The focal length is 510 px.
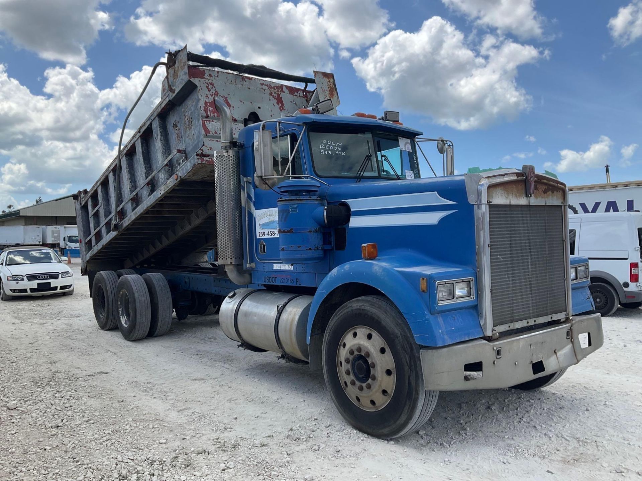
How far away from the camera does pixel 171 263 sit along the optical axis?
10289 mm

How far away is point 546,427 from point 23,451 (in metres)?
4.24

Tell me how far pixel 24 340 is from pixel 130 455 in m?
5.85

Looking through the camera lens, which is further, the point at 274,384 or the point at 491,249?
the point at 274,384

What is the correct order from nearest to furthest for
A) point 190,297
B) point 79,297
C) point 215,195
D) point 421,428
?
point 421,428
point 215,195
point 190,297
point 79,297

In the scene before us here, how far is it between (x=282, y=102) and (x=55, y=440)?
5219mm

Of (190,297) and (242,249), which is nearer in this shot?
(242,249)

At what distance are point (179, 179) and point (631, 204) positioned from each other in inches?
496

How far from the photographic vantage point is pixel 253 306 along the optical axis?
19.3ft

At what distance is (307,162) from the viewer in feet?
17.5

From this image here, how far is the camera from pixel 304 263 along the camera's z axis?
5.42 m

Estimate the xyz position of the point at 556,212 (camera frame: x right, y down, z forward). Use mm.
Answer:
(2139, -254, 4645)

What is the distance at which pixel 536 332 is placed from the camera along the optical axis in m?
4.16

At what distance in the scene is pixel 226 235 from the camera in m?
6.22

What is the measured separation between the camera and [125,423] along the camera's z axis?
4.58 meters

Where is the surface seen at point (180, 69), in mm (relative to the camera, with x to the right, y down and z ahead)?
(-1864, -2268, 6773)

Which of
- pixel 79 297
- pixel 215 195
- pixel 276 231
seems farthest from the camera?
pixel 79 297

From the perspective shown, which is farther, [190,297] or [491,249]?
[190,297]

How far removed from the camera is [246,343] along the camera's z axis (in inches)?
237

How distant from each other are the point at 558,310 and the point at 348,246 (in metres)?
2.00

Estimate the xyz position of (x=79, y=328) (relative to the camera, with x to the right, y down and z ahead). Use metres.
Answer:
(-4.57, 1.67, 9.66)

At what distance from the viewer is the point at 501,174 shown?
4082 mm

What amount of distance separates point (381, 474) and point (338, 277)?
1600 mm
